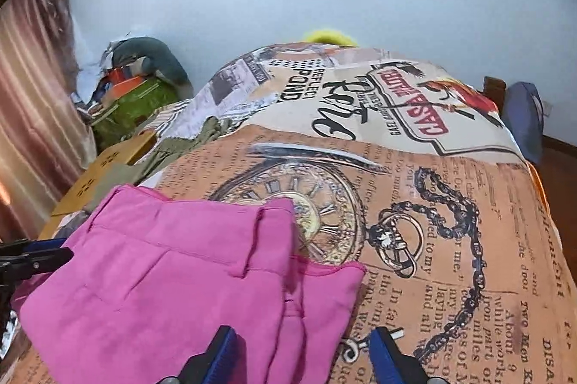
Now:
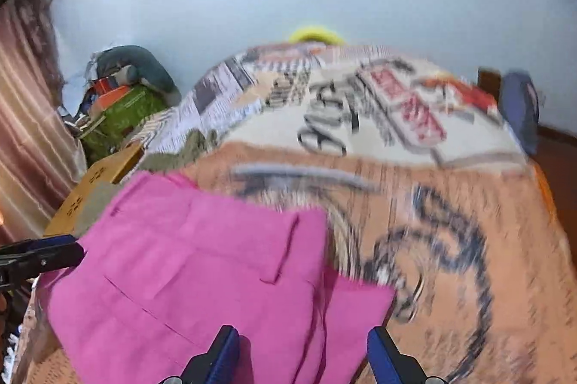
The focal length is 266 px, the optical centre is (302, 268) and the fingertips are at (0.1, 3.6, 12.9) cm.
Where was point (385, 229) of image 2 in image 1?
[389, 201]
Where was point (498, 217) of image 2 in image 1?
[492, 195]
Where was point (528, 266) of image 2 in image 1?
[520, 237]
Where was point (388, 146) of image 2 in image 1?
[394, 135]
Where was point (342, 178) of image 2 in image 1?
[351, 158]
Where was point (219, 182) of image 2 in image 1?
[239, 158]
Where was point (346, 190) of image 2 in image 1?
[355, 168]
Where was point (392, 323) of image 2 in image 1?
[394, 277]
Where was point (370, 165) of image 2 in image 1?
[377, 148]
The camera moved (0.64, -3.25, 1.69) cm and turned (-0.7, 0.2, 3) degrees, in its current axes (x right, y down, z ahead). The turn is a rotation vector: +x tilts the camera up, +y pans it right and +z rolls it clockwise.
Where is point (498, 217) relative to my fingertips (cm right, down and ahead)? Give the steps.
Match in image 1: (492, 195)
Lens distortion: too large to triangulate
Depth: about 16.5 cm
Right of the camera: about 15.5 cm
Down from the camera: about -4.0 cm
Offset = (right, down, depth) - fingertips = (15.5, -4.0, 16.5) - (0.1, 3.6, 12.9) = (15.4, -7.6, 3.6) cm
Between the fingers? no
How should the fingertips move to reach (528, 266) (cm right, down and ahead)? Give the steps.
Match in image 1: (520, 237)
Lens distortion: too large to triangulate
Depth: about 14.1 cm
Right of the camera: about 16.5 cm
Down from the camera: about -0.1 cm
Offset = (right, down, depth) - fingertips = (16.5, -0.1, 14.1) - (0.1, 3.6, 12.9) = (16.4, -3.7, 1.2) cm
Between the fingers? no
